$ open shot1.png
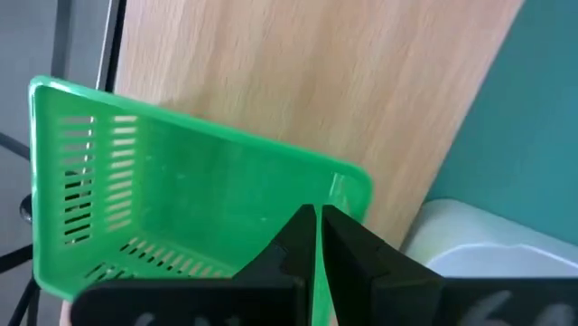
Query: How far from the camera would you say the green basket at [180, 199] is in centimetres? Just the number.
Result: 21.3
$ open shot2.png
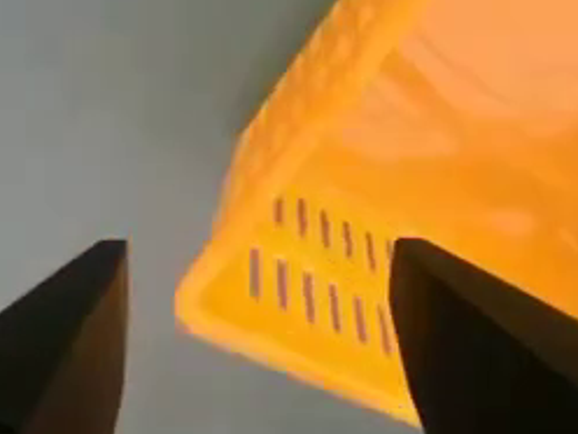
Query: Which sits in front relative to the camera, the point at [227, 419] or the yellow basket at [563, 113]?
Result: yellow basket at [563, 113]
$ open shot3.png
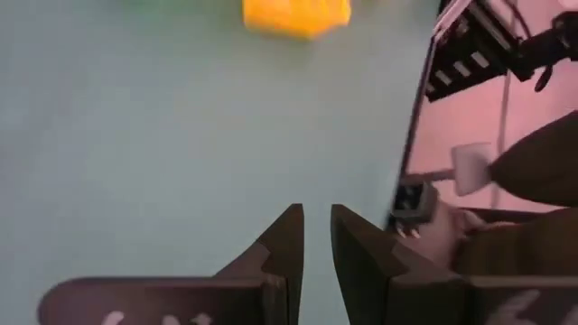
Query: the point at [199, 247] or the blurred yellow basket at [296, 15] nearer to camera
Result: point at [199, 247]
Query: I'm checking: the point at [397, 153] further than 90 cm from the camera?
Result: No
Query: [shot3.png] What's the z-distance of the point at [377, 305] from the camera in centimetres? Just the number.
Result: 6.5
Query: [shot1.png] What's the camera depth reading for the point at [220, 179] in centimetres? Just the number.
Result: 20.2
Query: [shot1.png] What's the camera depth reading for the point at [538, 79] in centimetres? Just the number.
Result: 17.5
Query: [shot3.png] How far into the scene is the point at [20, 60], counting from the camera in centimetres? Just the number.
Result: 22.5
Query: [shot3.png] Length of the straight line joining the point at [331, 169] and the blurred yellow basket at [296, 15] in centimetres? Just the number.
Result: 17.6
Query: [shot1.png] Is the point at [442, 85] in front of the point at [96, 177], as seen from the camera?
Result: Yes
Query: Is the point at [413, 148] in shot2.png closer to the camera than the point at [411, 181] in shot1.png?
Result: No
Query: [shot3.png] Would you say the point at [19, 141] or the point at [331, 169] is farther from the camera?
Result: point at [331, 169]
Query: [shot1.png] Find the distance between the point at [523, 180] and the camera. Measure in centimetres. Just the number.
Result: 18.8
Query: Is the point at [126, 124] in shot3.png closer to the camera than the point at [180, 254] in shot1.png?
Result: No
